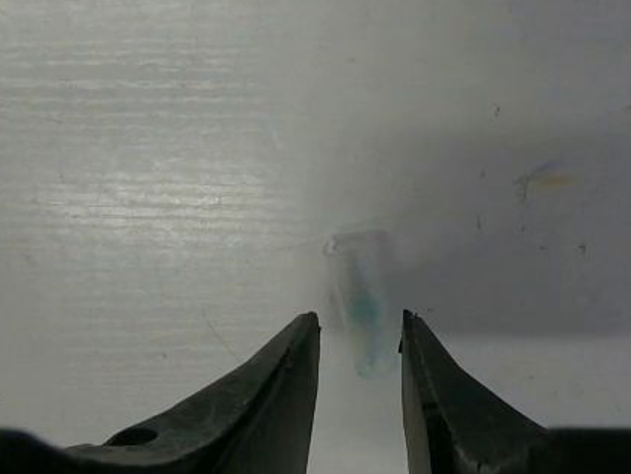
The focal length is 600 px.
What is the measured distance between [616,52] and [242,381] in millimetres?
109

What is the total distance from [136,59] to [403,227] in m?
0.075

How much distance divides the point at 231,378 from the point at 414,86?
0.078 metres

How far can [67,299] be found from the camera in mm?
172

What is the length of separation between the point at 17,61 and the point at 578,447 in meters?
0.152

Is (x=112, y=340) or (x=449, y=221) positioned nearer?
(x=449, y=221)

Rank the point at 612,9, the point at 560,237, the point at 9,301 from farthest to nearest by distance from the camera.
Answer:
the point at 9,301, the point at 560,237, the point at 612,9

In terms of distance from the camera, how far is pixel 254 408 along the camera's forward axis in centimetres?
8.9

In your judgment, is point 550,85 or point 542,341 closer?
point 550,85

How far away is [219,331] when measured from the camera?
171mm

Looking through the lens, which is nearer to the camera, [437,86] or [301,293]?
[437,86]

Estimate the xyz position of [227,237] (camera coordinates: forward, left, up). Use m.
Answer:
(0.159, 0.023, 0.000)

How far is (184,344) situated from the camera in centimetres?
17.4

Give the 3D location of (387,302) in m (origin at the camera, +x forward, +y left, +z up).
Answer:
(0.162, -0.020, -0.018)

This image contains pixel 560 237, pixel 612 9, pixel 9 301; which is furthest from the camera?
pixel 9 301

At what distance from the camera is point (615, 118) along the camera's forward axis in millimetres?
136

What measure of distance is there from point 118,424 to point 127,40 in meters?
0.115

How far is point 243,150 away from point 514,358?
0.094 metres

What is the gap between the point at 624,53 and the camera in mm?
130

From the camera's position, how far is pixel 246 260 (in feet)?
0.528

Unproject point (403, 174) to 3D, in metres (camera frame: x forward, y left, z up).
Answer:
(0.147, -0.022, 0.016)

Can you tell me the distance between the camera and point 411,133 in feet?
0.469

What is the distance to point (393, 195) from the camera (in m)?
0.150
